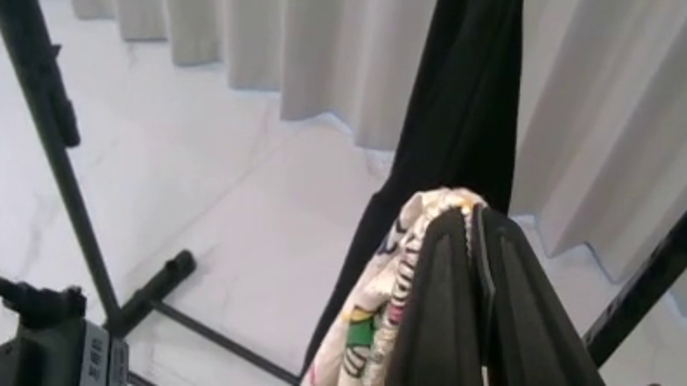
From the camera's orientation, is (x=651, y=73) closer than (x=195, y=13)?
Yes

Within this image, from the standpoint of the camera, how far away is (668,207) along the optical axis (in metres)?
1.129

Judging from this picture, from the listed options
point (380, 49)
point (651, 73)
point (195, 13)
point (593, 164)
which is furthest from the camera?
point (195, 13)

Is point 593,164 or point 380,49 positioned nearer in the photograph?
point 593,164

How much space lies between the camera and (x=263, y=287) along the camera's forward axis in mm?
1214

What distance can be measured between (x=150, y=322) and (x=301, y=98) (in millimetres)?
706

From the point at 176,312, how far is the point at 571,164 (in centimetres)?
89.7

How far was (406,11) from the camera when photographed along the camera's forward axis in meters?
1.272

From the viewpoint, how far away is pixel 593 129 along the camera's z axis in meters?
1.158

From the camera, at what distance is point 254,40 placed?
60.66 inches

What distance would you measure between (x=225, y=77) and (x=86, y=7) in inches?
17.93

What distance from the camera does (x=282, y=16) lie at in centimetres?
140.6

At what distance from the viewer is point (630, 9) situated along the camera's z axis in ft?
3.276

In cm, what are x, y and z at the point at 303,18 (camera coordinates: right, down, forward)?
(-8.8, -41.3, 141.1)

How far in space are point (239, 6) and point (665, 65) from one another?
39.11 inches

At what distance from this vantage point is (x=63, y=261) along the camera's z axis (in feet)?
3.968

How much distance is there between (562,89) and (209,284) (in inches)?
32.66

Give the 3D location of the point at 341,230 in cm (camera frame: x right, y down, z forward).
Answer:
(0.0, 8.9, 134.3)

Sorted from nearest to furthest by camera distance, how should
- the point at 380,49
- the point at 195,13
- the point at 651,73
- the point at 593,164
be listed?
1. the point at 651,73
2. the point at 593,164
3. the point at 380,49
4. the point at 195,13

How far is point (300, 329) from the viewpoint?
45.35 inches

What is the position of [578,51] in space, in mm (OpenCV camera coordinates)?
(456, -276, 1072)

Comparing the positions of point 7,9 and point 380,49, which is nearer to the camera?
point 7,9

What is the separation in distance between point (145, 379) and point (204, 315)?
16.1cm
